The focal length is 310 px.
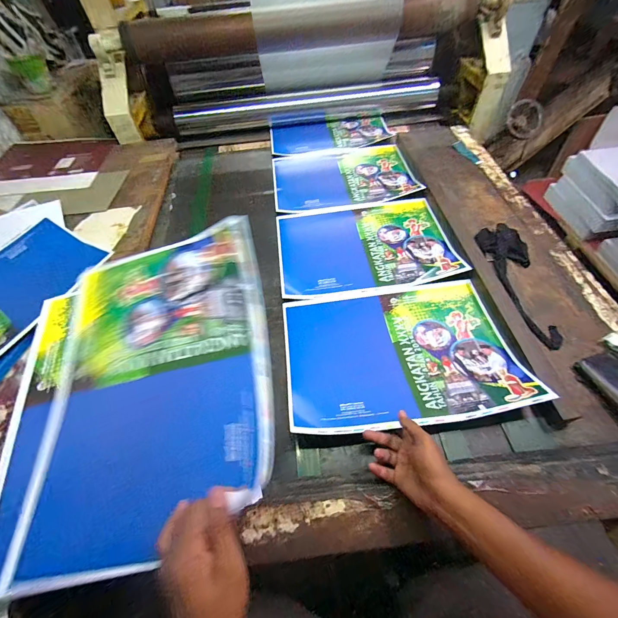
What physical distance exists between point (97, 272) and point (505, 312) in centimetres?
79.8

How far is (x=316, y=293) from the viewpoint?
736 millimetres

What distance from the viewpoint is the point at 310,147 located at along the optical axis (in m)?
1.156

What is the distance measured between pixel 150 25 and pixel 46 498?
137.3 centimetres

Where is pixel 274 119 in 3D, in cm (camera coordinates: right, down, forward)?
(-13.8, -75.2, 120.8)

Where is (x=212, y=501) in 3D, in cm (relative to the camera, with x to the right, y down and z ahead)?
(-9.2, 18.4, 29.2)

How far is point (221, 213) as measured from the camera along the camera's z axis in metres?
0.934

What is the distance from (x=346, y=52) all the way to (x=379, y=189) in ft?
1.832

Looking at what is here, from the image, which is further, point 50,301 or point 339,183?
point 339,183

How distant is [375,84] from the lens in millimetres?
1189

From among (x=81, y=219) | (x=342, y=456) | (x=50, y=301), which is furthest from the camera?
(x=81, y=219)

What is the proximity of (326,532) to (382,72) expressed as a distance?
1.434 meters

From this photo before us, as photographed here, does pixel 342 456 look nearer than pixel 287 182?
Yes

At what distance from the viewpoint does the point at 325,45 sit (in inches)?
41.57

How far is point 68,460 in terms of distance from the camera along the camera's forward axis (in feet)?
1.331

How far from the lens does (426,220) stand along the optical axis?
86.4cm

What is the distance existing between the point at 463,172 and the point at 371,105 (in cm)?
50.0

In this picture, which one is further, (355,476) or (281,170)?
(281,170)

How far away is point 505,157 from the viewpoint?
230.1 cm

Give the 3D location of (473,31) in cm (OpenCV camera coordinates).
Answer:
(57.3, -96.6, 106.4)

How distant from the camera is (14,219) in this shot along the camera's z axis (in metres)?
0.788

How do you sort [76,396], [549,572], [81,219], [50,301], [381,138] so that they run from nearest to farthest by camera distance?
[549,572] → [76,396] → [50,301] → [81,219] → [381,138]

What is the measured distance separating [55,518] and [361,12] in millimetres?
1412
